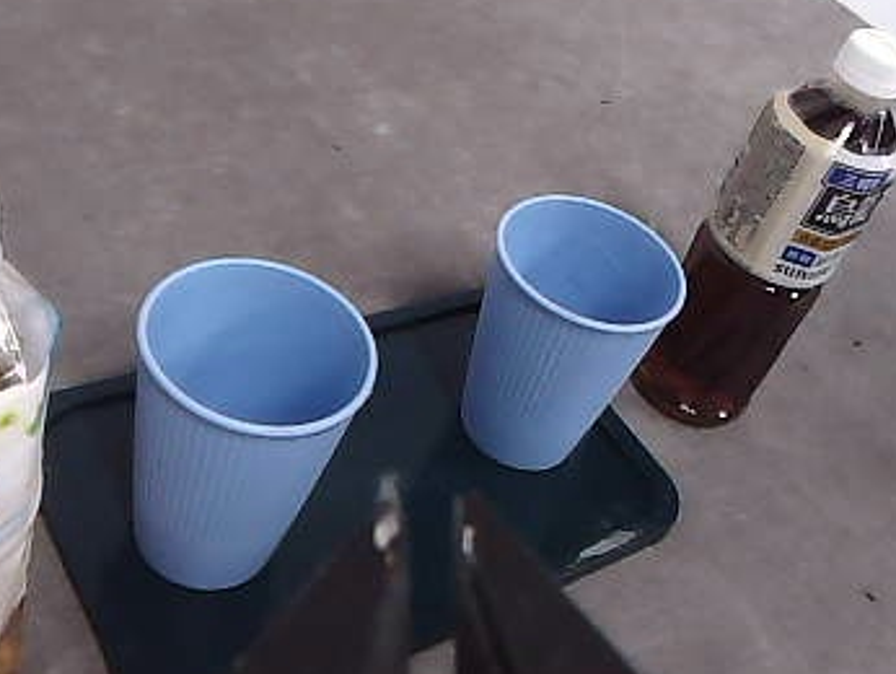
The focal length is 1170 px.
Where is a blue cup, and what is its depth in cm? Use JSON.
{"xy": [255, 353], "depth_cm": 45.2}
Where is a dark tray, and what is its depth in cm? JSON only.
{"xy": [607, 504], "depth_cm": 54.3}
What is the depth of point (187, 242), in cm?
60.2
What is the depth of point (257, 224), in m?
0.629
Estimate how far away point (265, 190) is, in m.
0.652
